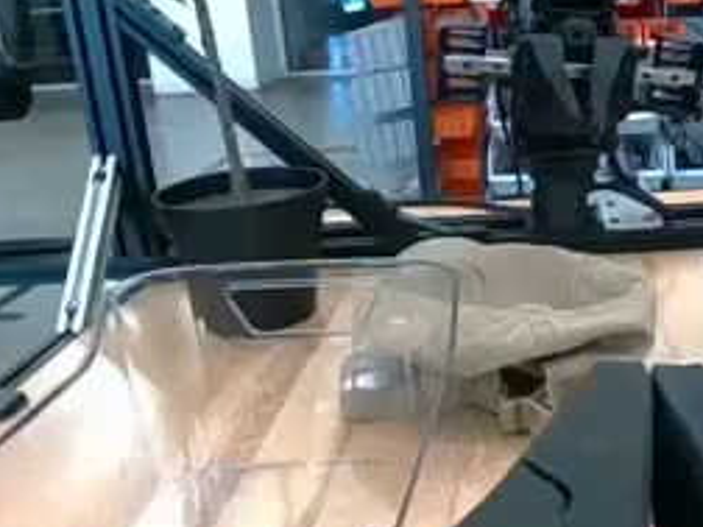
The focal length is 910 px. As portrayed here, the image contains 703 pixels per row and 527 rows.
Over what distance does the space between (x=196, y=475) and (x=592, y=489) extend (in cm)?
45.3

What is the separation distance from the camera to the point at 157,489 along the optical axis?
49.4cm

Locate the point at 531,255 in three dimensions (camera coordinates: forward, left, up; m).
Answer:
(0.588, -0.119, 0.005)

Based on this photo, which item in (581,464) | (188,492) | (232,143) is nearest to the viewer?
(581,464)

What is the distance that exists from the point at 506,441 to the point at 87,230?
0.418 metres

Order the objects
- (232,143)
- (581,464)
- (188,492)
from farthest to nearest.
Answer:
(232,143), (188,492), (581,464)

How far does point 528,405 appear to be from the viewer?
482 millimetres

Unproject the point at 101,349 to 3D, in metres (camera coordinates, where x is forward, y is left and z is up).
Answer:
(0.690, 0.167, -0.059)

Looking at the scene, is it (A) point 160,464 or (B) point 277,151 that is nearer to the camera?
(A) point 160,464

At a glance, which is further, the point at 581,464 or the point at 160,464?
the point at 160,464

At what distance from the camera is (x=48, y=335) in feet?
2.413

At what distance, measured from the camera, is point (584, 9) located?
58.2 cm

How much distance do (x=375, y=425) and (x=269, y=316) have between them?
0.174 metres

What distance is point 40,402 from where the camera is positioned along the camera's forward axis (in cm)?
60.9

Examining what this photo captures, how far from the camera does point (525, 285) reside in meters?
0.574

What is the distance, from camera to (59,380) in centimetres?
63.4

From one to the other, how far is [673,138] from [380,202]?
6.262ft

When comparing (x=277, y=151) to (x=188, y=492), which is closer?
(x=188, y=492)

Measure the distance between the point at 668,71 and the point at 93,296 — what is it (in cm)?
46.3

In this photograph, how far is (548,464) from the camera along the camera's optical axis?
7.4 centimetres

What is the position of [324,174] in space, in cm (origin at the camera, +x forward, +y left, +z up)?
(70.7, 1.6, 6.8)

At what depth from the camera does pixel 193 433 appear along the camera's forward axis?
1.796ft

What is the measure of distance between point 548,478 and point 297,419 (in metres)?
0.479
